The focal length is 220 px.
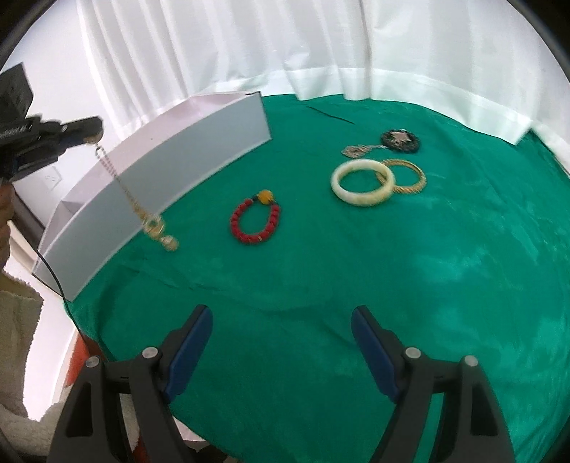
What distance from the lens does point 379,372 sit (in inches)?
2.69

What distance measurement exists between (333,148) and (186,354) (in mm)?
339

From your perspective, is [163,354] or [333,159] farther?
[333,159]

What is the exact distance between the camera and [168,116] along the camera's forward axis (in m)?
0.478

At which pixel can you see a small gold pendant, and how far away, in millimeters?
(354, 151), 315 millimeters

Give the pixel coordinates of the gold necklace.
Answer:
(151, 221)

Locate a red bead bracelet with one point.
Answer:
[254,219]

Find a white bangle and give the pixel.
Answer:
(363,182)

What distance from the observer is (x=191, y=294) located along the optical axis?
0.207m

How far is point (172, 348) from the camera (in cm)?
6.8

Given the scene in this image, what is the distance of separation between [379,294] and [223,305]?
14.1 cm

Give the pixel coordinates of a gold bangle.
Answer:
(407,176)

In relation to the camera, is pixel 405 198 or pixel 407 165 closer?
pixel 405 198

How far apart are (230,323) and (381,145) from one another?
0.330m

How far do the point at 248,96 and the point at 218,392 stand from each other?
0.398 metres

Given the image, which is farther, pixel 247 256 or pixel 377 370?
pixel 247 256

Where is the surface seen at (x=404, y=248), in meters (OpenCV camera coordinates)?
(0.116, 0.015, 0.191)

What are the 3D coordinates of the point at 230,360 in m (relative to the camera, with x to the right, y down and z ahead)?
(-0.045, 0.106, 0.157)

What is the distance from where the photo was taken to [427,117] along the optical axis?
1.164ft

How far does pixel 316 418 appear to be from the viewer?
0.379 ft

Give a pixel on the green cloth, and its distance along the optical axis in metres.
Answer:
(392,286), 0.171 metres

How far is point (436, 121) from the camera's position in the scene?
0.337 metres

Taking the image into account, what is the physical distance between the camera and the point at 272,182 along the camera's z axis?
0.985 feet
